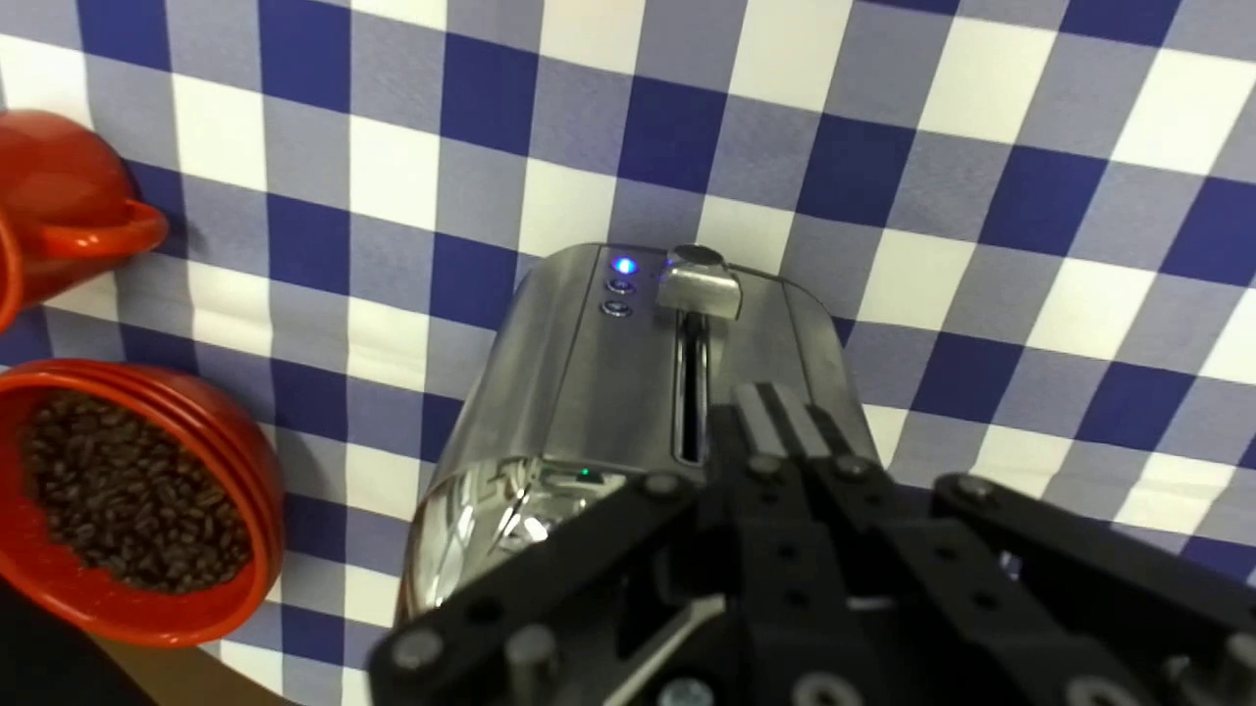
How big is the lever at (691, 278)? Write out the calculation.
True size ≈ 3.0 cm
Edges: (663, 273), (741, 288)
Size in the image = √((741 - 663)² + (288 - 273)²) = 79 px
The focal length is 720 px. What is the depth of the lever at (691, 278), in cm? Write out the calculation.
Depth = focal length · true size / size in the image = 720 · 3.0 / 79 = 27.3 cm
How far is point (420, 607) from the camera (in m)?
0.195
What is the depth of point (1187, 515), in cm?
36.8
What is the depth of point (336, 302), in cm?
36.1
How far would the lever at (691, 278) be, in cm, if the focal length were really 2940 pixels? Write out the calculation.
Depth = focal length · true size / size in the image = 2940 · 3.0 / 79 = 111.6 cm
